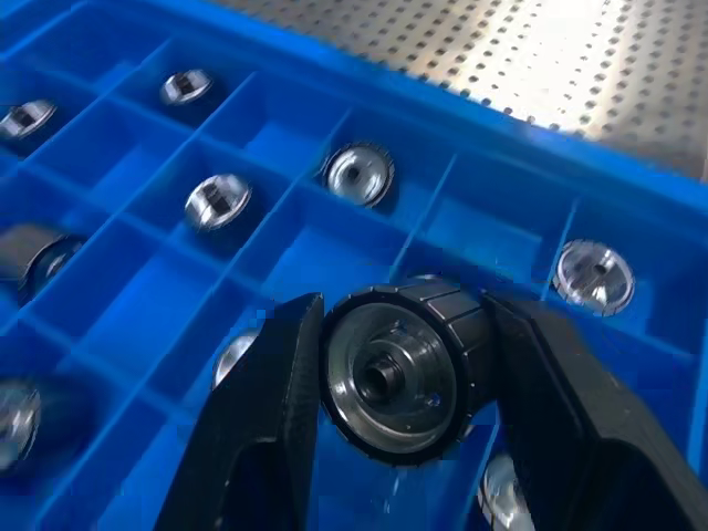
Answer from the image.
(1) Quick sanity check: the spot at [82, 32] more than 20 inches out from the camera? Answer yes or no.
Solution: no
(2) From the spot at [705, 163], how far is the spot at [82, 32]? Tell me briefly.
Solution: approx 14.5 inches
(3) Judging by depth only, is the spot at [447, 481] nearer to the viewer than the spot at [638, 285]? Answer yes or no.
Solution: yes
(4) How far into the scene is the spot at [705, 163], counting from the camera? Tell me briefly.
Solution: It's roughly 10.0 inches from the lens.
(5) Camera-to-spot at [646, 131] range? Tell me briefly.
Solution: The spot at [646, 131] sits about 10.5 inches away.
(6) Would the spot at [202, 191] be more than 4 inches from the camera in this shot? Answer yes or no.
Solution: yes
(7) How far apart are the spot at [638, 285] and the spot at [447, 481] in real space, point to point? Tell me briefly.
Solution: Roughly 4.9 inches.
